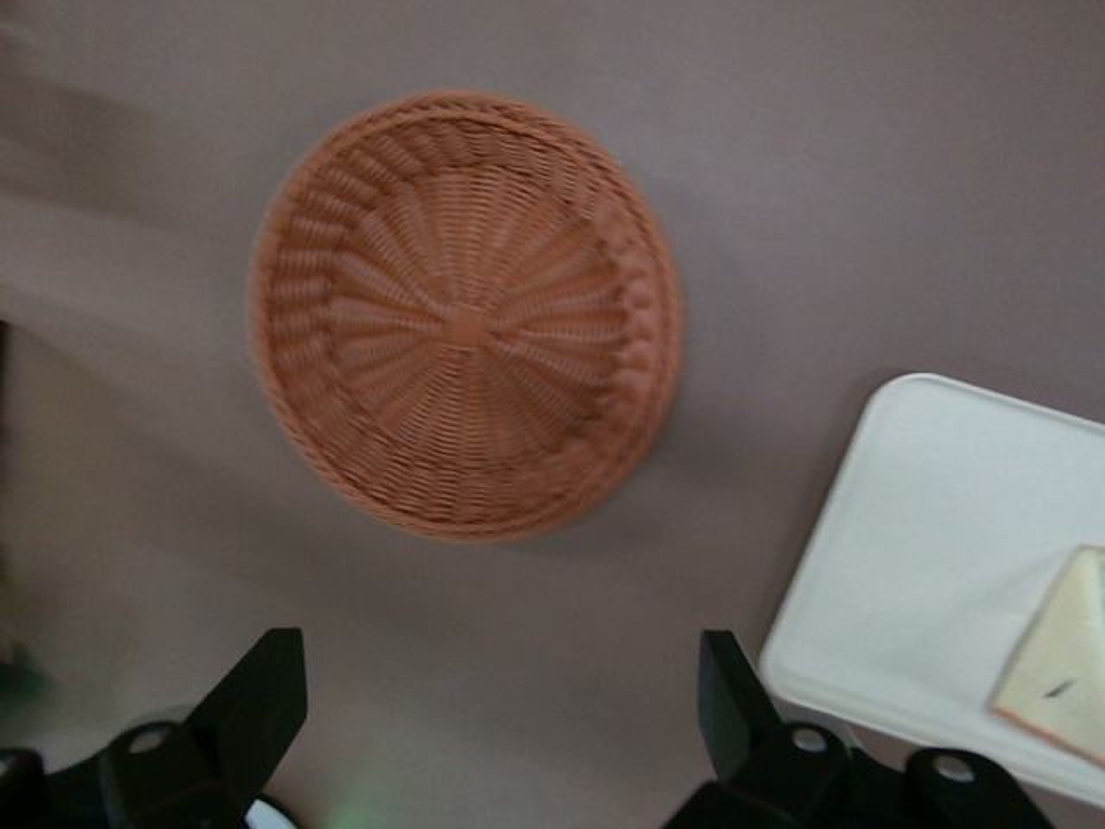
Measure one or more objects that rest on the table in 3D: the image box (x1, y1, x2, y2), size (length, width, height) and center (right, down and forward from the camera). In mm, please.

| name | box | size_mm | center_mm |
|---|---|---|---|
| brown wicker basket | [252, 92, 682, 541] | [282, 280, 56] | [-58, -60, 464] |

